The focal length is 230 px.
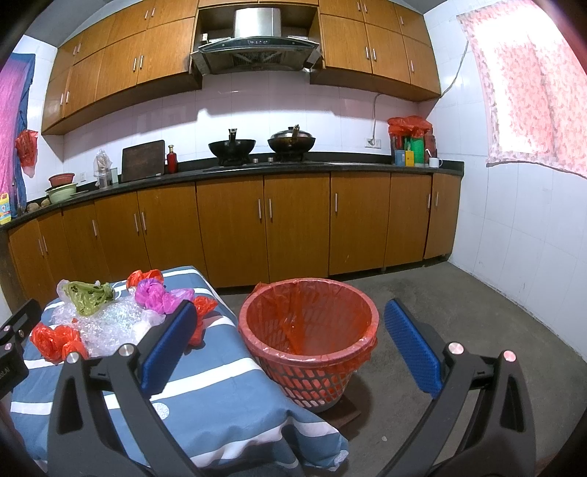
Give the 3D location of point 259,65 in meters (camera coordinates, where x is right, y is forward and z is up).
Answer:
(-0.252, 1.326, 1.326)

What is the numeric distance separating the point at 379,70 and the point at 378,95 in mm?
422

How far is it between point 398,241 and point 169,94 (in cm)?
209.9

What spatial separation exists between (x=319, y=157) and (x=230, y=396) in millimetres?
1741

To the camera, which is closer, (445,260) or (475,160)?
(475,160)

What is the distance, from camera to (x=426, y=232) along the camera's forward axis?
4.788 feet

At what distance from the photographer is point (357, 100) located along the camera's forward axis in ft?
5.333

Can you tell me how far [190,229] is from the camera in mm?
1191

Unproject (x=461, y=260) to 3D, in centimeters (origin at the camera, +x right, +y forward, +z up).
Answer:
(139.4, 146.9, -16.9)

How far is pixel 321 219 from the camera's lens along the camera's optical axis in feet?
4.285

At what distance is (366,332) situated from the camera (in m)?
0.358

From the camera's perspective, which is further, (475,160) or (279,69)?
(279,69)

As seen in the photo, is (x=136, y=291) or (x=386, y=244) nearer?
(x=136, y=291)

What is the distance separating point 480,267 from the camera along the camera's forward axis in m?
1.268

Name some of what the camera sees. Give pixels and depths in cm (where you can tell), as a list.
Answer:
- white tiled wall [532,239]
- red lined waste basket [308,330]: 57.5 cm

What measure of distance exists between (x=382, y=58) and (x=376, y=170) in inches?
38.43

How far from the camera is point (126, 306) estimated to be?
1.190 ft

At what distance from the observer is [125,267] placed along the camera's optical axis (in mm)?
1179
